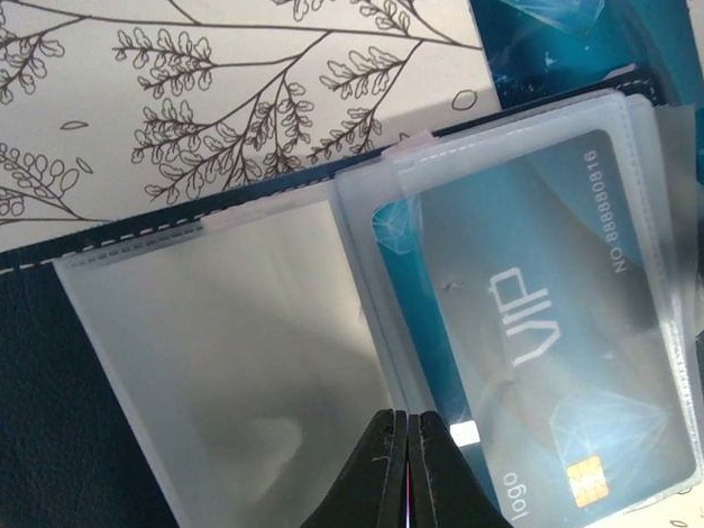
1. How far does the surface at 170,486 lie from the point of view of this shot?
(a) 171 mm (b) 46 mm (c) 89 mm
c
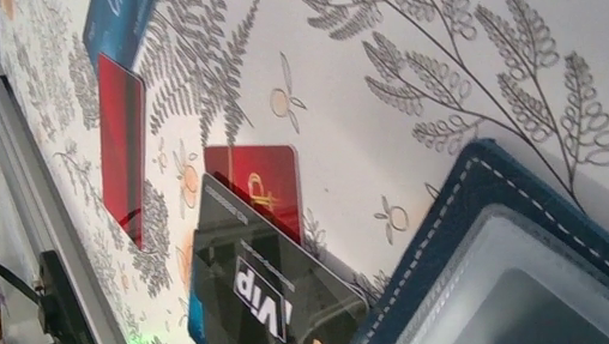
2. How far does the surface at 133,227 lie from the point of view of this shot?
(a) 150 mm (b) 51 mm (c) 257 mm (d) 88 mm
c
